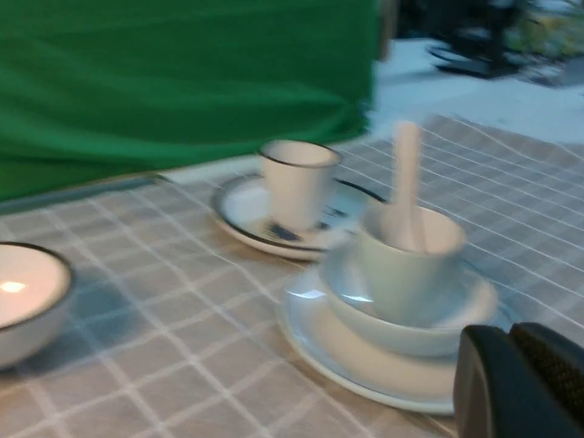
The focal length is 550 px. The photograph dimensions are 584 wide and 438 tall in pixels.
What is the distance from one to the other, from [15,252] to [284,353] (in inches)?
8.08

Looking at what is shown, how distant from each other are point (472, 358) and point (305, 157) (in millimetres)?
464

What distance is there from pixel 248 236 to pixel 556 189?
0.464m

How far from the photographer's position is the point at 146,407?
0.340 metres

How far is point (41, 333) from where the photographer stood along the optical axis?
337 mm

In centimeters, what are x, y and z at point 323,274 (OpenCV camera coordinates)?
(2.4, 4.1, 40.8)

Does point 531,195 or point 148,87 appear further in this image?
point 531,195

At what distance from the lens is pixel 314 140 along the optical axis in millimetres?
825

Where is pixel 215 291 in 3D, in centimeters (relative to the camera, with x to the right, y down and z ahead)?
(-6.4, 6.1, 45.6)

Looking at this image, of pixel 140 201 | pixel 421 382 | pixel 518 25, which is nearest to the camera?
pixel 421 382

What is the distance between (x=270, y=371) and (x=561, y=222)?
1.429 ft

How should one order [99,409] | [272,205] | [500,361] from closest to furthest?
[500,361], [99,409], [272,205]

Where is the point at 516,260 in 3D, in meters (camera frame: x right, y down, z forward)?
(0.224, 0.042, 0.552)

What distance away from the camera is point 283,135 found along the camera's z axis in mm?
800

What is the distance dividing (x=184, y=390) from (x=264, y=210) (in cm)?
26.5

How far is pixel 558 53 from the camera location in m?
1.581

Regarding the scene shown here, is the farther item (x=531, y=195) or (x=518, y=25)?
(x=518, y=25)

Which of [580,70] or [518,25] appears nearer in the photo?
[580,70]

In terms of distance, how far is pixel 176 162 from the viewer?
692mm

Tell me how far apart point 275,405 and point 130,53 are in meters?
0.437

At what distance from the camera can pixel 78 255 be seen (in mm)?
491

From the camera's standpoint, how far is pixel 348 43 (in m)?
0.827

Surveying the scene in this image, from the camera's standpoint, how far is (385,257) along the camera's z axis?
14.65 inches
